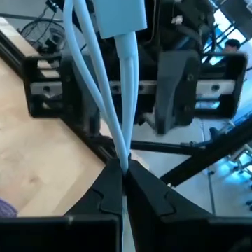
Between the pale connector block at (119, 16) and the spot at (44, 81), the object deeper in the scene is the spot at (44, 81).
Between the spot at (29, 103) and the spot at (72, 70), the object deeper in the scene is the spot at (29, 103).
Between the spot at (186, 58) and the spot at (229, 170), the object deeper in the scene is the spot at (229, 170).
The image puts the spot at (102, 195) at a depth of 7.0 cm.
Along the camera's viewing axis, the spot at (144, 182) is 8.1 cm out.
